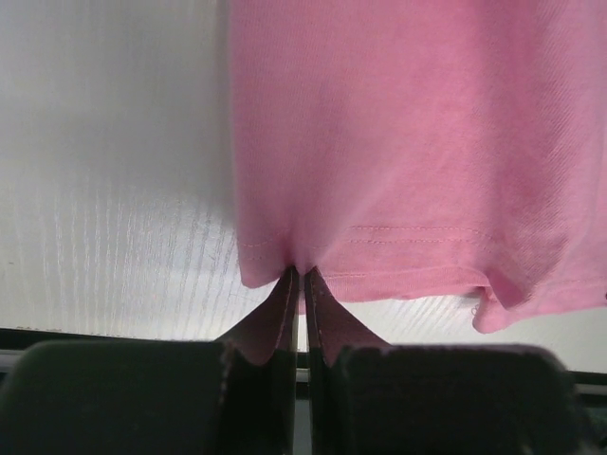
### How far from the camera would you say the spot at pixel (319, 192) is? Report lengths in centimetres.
13.7

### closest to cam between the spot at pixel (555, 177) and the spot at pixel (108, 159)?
spot at pixel (108, 159)

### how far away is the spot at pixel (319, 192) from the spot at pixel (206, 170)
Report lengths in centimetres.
4.2

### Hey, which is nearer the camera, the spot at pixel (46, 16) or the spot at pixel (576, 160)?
spot at pixel (46, 16)

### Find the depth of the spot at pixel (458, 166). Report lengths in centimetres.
13.6

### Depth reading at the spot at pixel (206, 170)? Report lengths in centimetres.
11.7

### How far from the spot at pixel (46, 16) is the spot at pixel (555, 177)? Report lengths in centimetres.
16.6

